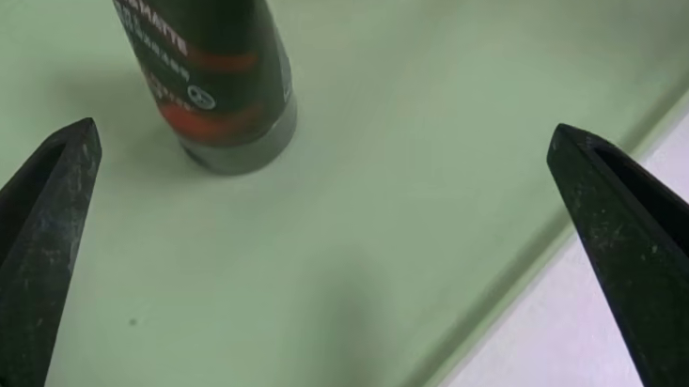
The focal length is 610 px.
From the camera, how far is the spot at (216, 230), in mm? Answer in JSON.
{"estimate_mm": 221}

Is the spot at (206, 85) nearer the camera than the spot at (123, 248), or is it the reverse? Answer in JSON.
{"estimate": "spot at (206, 85)"}

Has the spot at (143, 90) got more than 570 mm of space between it and the camera? Answer in JSON.
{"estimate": false}

How much distance separates the camera from the spot at (434, 348), in mm? Answer in JSON.
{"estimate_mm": 206}

What's the distance between the spot at (296, 381) and the spot at (123, 248), in mm? Answer in JSON.
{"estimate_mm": 80}

